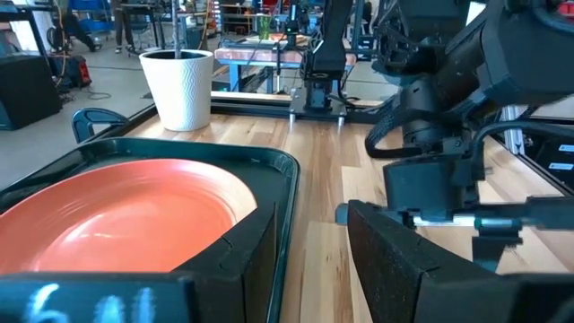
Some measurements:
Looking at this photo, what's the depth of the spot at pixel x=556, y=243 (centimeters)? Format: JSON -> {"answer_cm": 32.7}
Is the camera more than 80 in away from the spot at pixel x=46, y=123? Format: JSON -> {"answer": true}
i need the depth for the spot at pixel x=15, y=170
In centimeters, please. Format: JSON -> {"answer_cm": 215.3}
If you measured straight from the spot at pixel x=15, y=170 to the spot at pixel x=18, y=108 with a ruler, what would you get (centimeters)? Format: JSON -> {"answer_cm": 103.1}
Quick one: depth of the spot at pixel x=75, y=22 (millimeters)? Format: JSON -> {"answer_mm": 4541}
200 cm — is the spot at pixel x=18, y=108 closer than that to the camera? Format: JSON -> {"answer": false}
